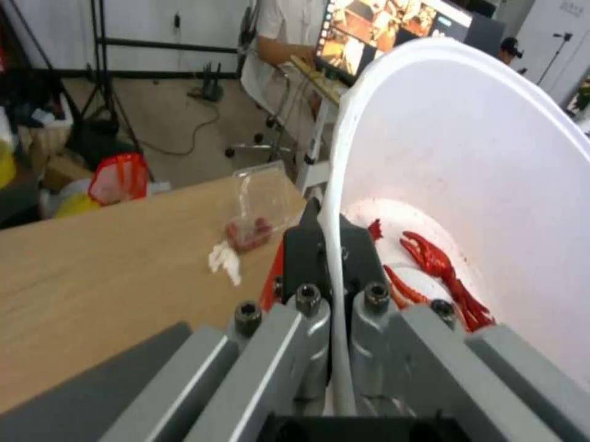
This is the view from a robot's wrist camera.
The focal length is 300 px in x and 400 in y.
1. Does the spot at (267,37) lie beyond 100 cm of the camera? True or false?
true
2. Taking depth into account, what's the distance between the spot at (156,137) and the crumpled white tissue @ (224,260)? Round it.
~194 cm
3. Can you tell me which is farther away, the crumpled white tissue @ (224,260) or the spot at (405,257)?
the crumpled white tissue @ (224,260)
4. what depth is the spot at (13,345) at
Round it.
~43 cm
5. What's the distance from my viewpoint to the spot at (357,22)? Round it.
~130 cm
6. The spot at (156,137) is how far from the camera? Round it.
~226 cm
